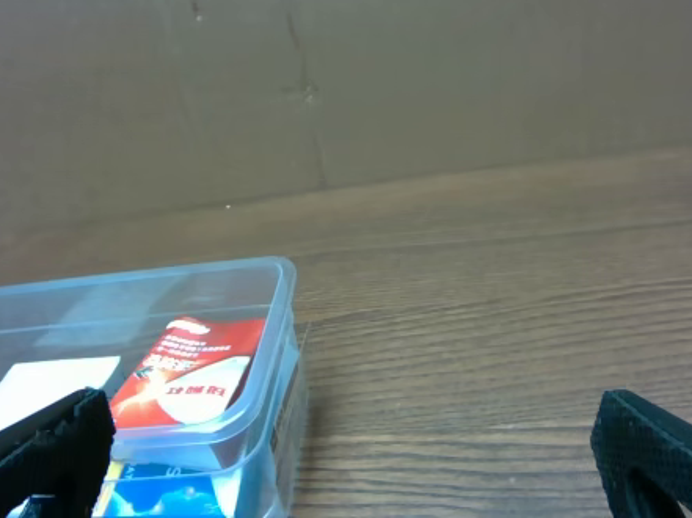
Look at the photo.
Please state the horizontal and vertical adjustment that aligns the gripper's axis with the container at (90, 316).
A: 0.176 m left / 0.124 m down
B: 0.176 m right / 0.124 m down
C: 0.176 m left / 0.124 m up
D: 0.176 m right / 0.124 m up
A
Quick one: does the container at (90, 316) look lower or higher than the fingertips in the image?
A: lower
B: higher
B
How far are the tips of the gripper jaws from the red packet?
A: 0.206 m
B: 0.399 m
A
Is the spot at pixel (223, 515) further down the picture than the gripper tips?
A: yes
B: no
A
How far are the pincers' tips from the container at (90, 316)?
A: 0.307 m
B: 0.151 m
A
